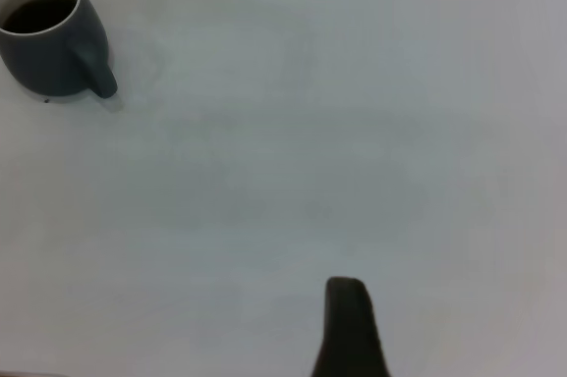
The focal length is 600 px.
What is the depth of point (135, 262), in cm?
48.0
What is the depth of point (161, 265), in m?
0.479
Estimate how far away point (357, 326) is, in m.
0.103
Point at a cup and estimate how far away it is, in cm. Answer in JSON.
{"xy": [32, 47], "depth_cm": 50.2}
